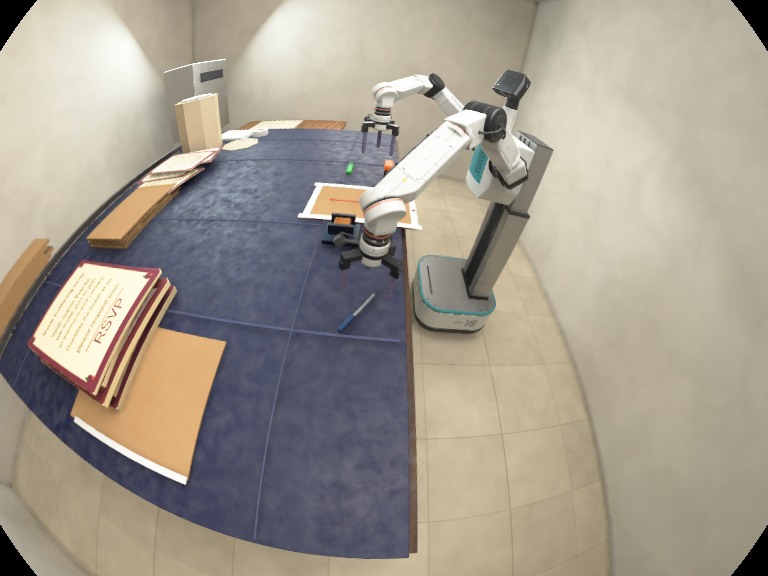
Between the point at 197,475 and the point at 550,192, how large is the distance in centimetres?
287.0

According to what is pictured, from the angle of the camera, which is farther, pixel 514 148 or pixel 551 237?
pixel 551 237

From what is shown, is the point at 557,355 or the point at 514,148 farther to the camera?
the point at 557,355

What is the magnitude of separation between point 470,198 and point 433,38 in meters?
2.052

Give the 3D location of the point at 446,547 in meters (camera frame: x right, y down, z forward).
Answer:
(0.294, 1.219, 0.838)

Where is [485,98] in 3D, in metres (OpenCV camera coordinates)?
(1.240, -2.315, 2.598)

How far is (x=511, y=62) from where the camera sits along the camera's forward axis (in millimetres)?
2194

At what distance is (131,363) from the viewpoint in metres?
0.524

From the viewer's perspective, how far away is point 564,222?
1.879 metres

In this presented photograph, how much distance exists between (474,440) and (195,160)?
93.62 inches

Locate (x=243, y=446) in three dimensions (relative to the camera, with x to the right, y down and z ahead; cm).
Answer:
(-32.4, 36.6, 49.5)

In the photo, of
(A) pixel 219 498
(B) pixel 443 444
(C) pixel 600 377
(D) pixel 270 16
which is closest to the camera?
(A) pixel 219 498

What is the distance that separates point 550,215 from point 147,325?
109.55 inches

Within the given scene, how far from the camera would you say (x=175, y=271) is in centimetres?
81.6

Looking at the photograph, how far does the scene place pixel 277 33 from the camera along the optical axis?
1.987 metres

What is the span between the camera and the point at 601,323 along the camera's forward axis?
1412 millimetres

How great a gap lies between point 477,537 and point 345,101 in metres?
4.028

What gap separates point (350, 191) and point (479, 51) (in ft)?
8.910

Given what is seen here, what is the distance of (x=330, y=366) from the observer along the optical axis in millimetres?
678

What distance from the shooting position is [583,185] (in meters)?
1.612

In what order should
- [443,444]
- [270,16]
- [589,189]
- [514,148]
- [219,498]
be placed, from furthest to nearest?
[270,16] → [589,189] → [443,444] → [514,148] → [219,498]

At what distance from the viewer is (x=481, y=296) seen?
62.82 inches

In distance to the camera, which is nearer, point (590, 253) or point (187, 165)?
point (187, 165)
